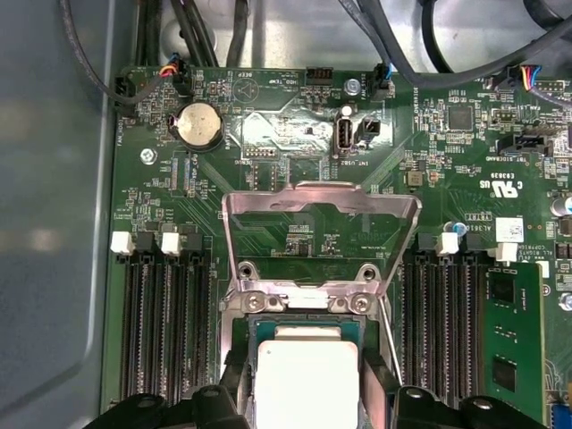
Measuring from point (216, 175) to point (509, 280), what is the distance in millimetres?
131

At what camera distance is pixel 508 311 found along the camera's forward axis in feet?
0.462

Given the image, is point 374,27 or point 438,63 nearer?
point 374,27

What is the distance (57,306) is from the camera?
12.8cm

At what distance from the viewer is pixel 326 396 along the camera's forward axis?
147 mm

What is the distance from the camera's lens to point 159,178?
163 mm

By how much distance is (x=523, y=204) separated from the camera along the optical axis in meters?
0.165

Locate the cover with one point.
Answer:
(269, 201)

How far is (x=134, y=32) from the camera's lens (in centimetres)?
18.2

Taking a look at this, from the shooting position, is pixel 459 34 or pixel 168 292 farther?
pixel 459 34

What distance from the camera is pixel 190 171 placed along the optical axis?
0.537 feet

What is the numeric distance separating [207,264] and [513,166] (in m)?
0.150

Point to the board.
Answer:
[269, 134]

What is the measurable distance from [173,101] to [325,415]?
155 mm

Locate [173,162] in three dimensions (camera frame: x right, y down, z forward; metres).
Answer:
(-0.051, -0.026, 0.164)

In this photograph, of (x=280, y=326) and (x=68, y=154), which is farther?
(x=280, y=326)

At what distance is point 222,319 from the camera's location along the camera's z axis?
15.7 centimetres

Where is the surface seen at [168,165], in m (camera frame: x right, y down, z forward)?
(-0.053, -0.024, 0.164)

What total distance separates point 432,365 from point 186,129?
152mm
